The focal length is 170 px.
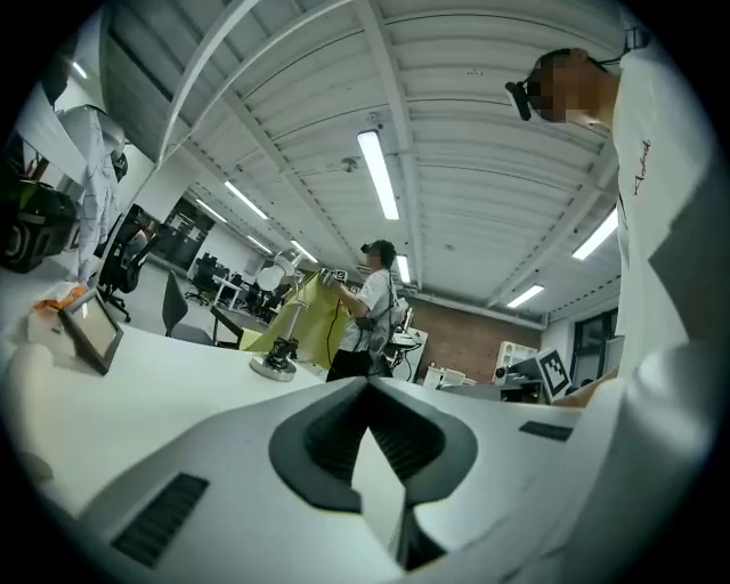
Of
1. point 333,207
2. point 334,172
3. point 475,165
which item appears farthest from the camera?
point 333,207

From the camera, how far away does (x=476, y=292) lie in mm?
4115

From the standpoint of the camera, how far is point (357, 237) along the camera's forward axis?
3.866 meters

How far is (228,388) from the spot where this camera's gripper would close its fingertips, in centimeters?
38.1

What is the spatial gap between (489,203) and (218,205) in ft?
20.231

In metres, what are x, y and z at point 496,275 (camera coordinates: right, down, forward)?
(2.749, -0.283, 3.052)

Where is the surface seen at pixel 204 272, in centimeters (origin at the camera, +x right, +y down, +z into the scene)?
(-396.2, -42.5, 337.5)

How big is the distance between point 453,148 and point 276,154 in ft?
7.711

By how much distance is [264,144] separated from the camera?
5.783ft

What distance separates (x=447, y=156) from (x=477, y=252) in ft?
6.083

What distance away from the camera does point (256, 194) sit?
3.281 metres

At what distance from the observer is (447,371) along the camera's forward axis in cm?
349.7

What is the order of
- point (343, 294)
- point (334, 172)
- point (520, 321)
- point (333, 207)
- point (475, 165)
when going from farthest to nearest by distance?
point (520, 321) → point (333, 207) → point (334, 172) → point (475, 165) → point (343, 294)

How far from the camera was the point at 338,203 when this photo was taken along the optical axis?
9.533 ft

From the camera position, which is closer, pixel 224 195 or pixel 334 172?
pixel 334 172

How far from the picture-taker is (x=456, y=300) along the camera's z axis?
4.474 m

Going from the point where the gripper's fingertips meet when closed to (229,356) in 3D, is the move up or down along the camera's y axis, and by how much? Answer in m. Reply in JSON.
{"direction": "down", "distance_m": 0.151}

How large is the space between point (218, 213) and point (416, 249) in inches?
208.98

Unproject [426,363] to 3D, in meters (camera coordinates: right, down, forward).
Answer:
(1.651, 1.983, 4.238)

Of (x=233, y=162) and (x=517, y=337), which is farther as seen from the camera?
(x=517, y=337)

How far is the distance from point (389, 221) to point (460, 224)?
1.185 m

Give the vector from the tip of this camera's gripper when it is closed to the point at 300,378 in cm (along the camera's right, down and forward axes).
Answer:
(-22.8, 25.6, 42.9)

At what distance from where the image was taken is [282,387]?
41.7cm

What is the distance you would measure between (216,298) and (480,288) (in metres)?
6.647

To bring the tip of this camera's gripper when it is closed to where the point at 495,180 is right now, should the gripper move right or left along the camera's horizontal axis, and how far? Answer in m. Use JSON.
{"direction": "right", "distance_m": 1.435}

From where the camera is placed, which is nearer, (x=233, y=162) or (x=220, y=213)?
(x=233, y=162)

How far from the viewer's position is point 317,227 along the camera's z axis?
12.806 ft
